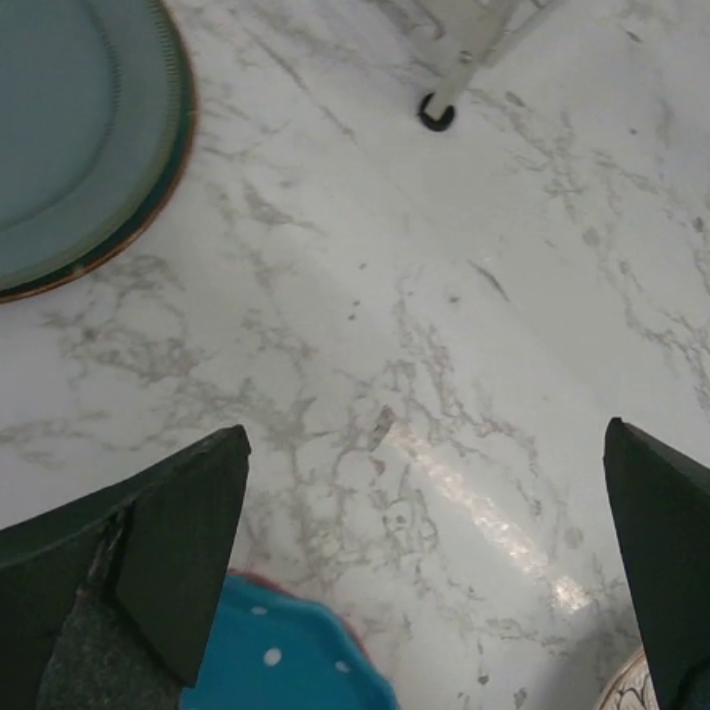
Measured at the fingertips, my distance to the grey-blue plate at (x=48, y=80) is 28.0 cm.
